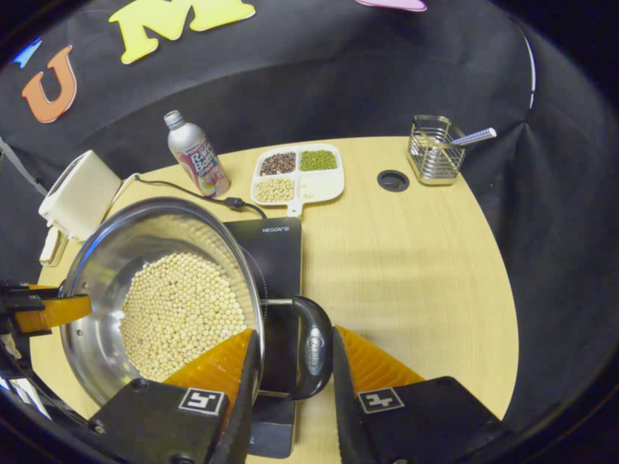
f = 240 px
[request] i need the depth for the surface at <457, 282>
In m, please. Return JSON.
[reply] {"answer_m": 0.259}
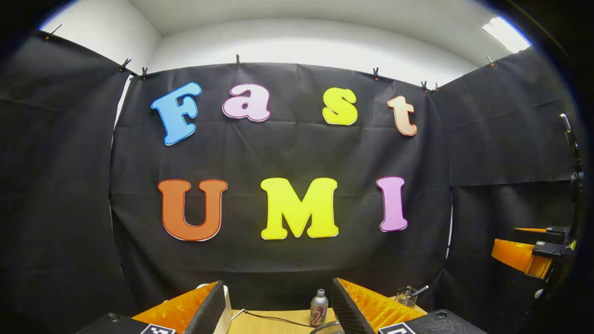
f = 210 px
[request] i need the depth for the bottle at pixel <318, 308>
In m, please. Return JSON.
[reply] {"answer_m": 0.525}
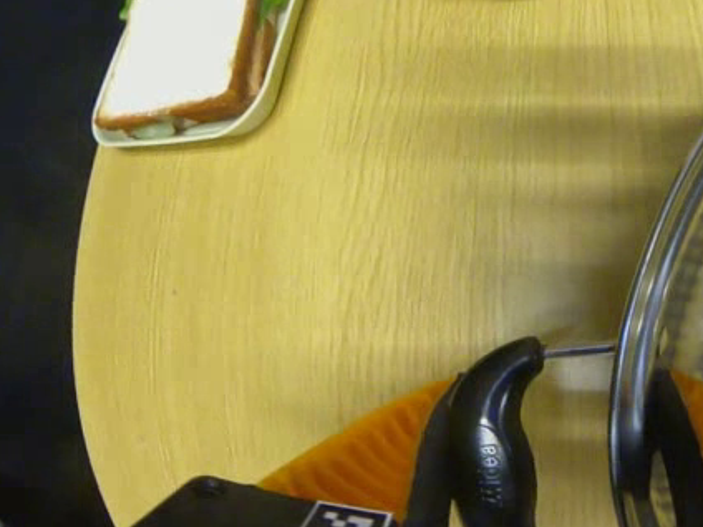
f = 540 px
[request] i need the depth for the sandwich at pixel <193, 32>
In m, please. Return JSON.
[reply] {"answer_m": 0.252}
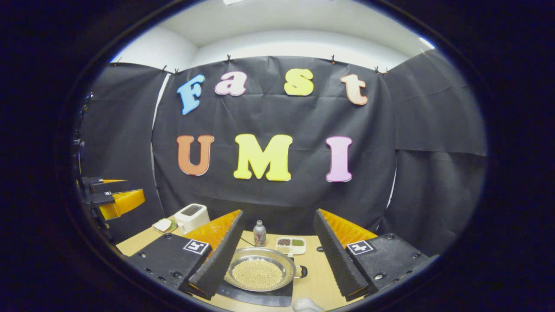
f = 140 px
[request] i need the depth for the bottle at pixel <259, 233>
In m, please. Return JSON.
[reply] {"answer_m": 0.578}
